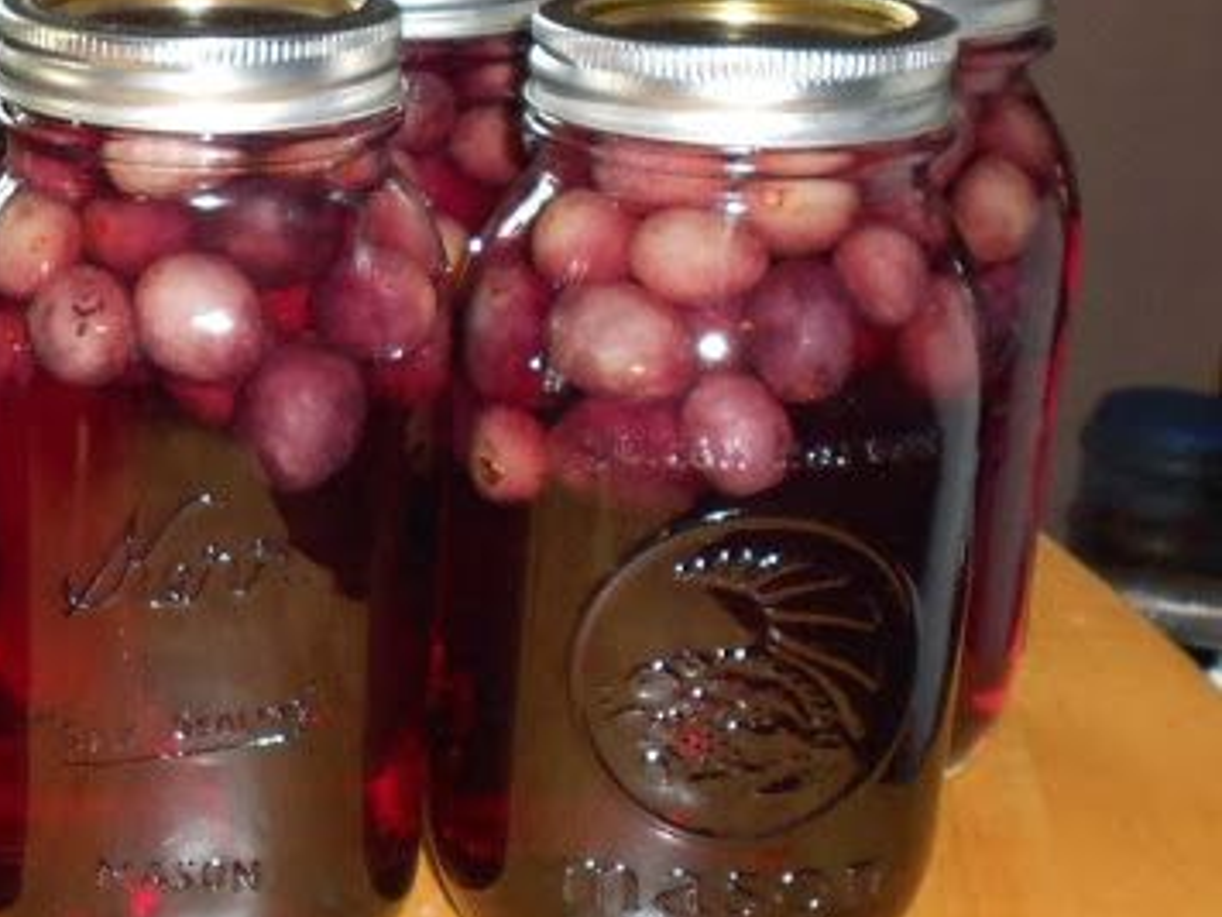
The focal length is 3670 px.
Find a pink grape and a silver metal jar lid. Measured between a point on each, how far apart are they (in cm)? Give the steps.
Pink grape: pixel (619, 341), depth ≈ 62.3 cm
Silver metal jar lid: pixel (743, 63), depth ≈ 60.9 cm
Offset across the image ≈ 5.0 cm
Depth offset = 62.3 - 60.9 = 1.4 cm
Total distance = √(offset across the image² + depth offset²) = √(5.0² + 1.4²) = 5.2 cm
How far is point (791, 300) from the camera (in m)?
0.621
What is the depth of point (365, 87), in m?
0.620
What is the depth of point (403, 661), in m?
0.663
